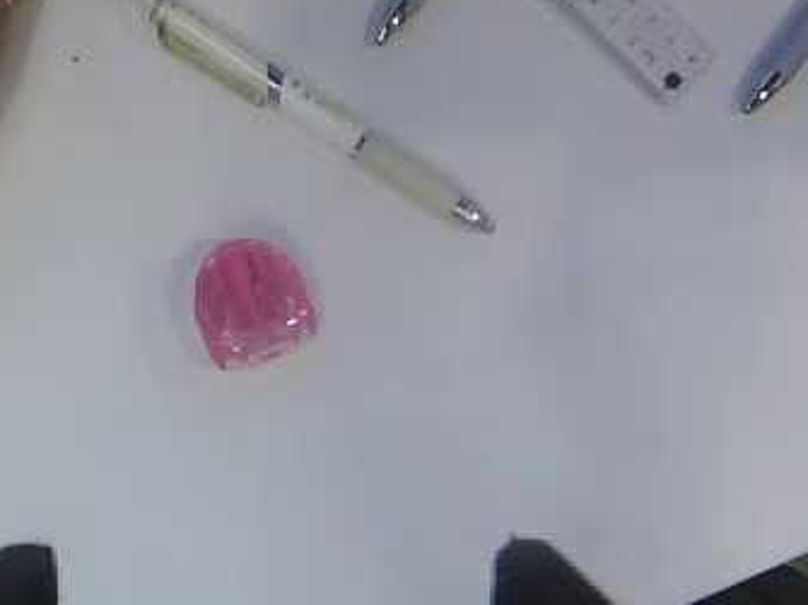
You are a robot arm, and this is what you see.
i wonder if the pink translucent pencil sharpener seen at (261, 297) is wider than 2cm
yes

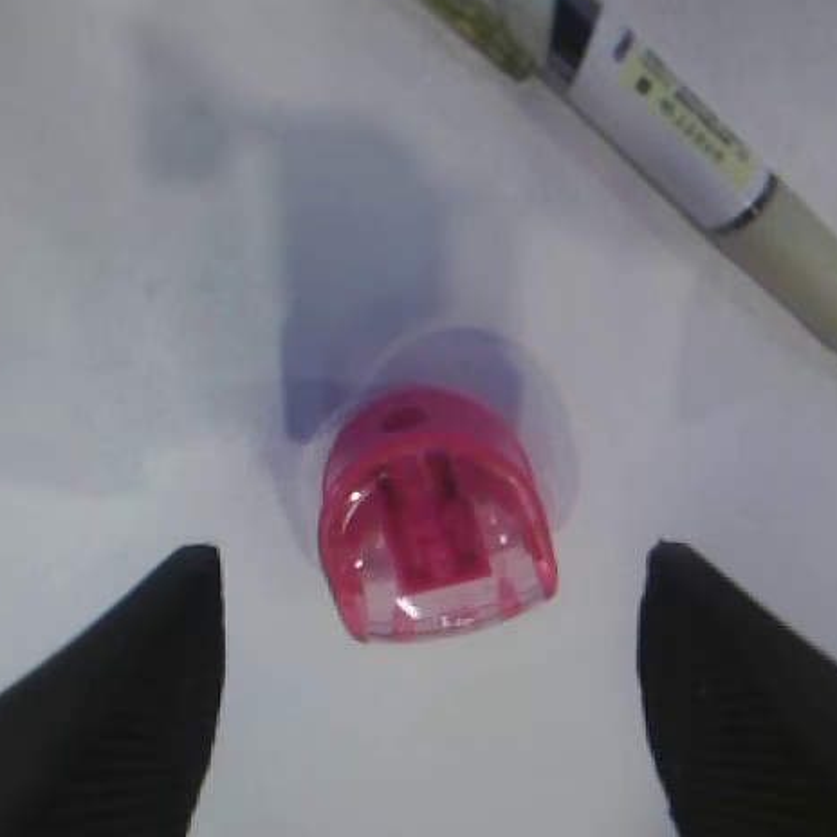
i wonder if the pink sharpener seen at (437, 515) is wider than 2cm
yes

